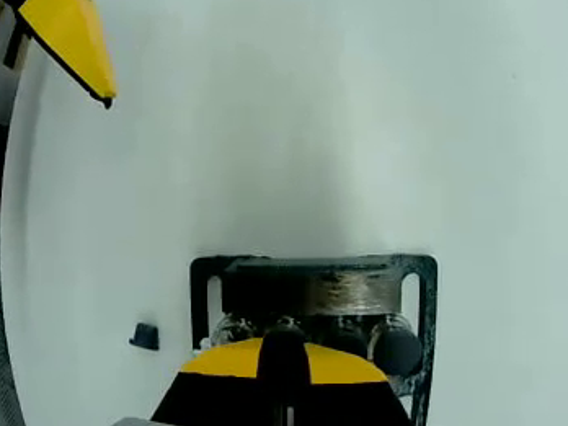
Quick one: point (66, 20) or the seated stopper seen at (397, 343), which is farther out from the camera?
seated stopper seen at (397, 343)
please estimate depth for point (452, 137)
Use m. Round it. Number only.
0.19
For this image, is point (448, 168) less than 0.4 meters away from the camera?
Yes
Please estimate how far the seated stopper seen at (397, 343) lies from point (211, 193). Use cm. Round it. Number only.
13
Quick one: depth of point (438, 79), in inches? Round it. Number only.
7
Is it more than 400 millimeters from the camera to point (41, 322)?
No
